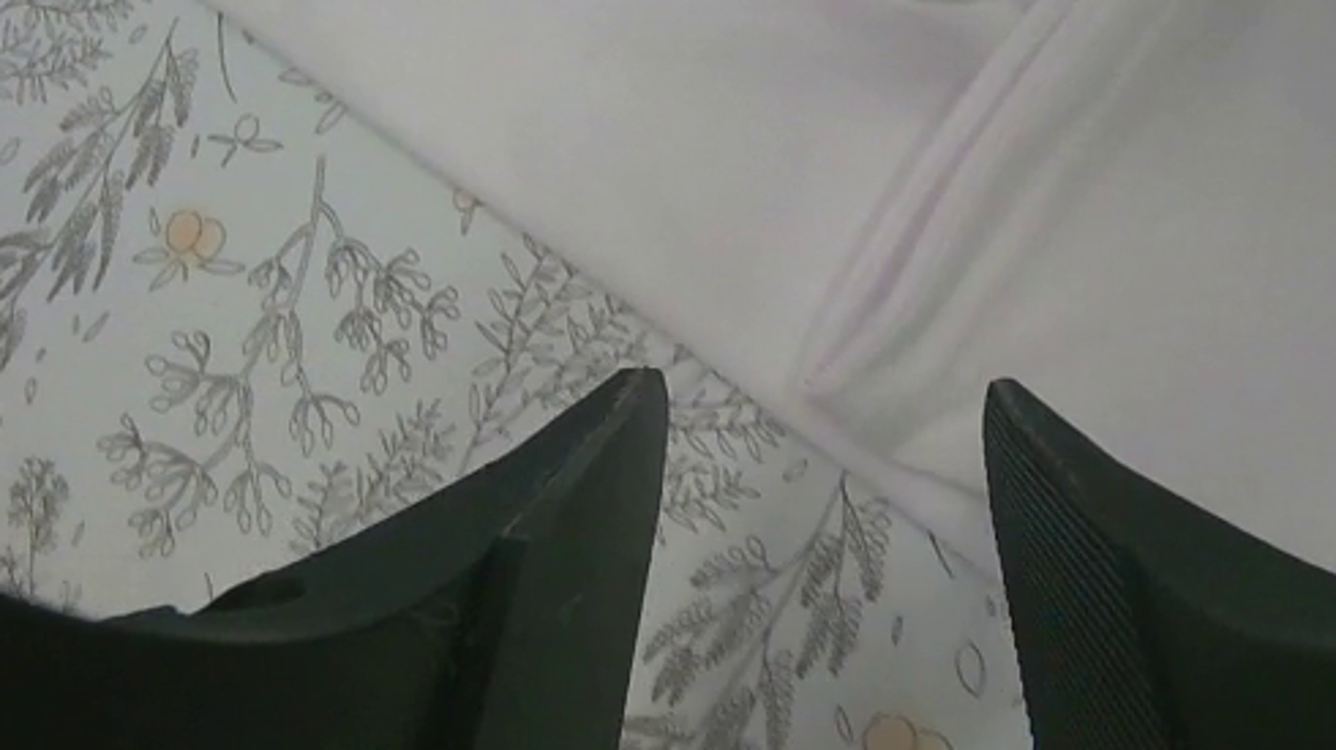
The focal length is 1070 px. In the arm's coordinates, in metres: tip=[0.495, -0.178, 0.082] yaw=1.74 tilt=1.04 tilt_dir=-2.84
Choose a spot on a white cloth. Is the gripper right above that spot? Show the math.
White cloth: at (1323, 195)
Going straight down, the gripper lands at: (894, 405)
Error right in the image ≈ 0.081 m
Error up in the image ≈ 0.038 m
Image right, in the arm's axes = (cos(yaw), sin(yaw)) = (cos(1.74), sin(1.74)) = (-0.168, 0.986)
Image up, in the arm's axes = (-sin(yaw), cos(yaw)) = (-0.986, -0.168)
Move = error right × image right + error up × image up = 0.081 × (-0.168, 0.986) + 0.038 × (-0.986, -0.168) = (-0.051, 0.073) m
Target = tip + move = (0.495, -0.178) + (-0.051, 0.073) = (0.444, -0.105) m
Distance to move = √((-0.051)² + 0.073²) = 0.089 m
Lined up (within 0.02 m)? 0.089 ≥ 0.02, so no
